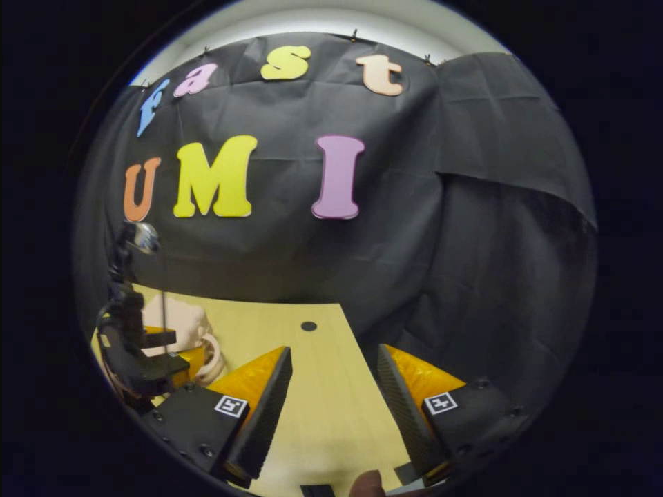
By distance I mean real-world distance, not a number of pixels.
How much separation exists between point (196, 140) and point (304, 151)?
436mm

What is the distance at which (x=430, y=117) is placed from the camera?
0.766 metres

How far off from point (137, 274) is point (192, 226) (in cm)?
40.1

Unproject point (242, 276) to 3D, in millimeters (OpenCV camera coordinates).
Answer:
(-343, 116, 827)

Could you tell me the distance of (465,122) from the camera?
2.207 ft

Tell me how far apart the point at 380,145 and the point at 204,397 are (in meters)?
0.891

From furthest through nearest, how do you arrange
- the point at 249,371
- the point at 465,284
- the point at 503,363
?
the point at 465,284
the point at 503,363
the point at 249,371

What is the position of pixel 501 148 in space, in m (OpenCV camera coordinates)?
(0.587, -0.422, 0.553)

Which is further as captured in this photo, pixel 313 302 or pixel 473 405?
pixel 313 302

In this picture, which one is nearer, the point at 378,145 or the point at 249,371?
the point at 249,371

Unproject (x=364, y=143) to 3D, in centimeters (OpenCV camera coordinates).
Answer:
(12.1, -43.7, 74.5)

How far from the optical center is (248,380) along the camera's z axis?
92mm

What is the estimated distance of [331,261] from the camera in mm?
860

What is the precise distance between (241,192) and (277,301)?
0.499 meters

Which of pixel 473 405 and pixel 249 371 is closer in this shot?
pixel 473 405

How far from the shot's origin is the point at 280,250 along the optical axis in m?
0.816

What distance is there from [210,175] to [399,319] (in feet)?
3.530

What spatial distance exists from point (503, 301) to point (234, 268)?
0.987 m

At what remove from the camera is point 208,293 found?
82.8 centimetres

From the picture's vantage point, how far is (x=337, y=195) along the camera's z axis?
2.565 ft

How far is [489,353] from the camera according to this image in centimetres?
58.4

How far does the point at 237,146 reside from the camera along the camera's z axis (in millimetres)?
695

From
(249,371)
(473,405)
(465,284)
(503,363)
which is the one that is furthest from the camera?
(465,284)
